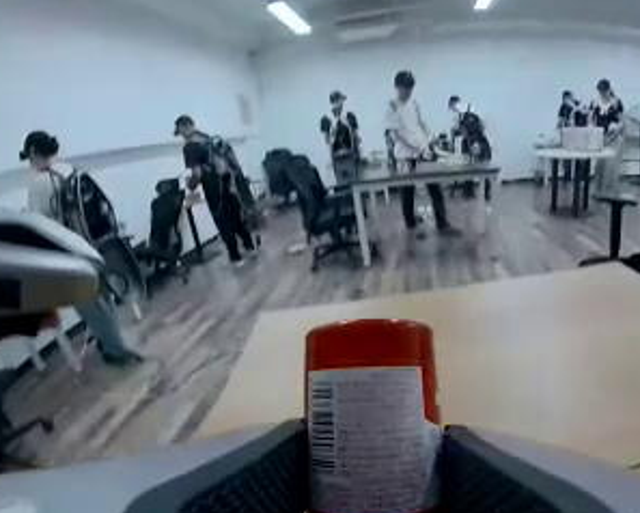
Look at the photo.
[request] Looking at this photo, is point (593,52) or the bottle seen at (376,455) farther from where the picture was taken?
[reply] Point (593,52).
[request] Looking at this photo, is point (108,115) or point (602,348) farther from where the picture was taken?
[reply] Point (108,115).
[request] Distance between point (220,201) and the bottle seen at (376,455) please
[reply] 4.00 m.
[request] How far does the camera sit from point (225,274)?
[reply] 3.58 m.
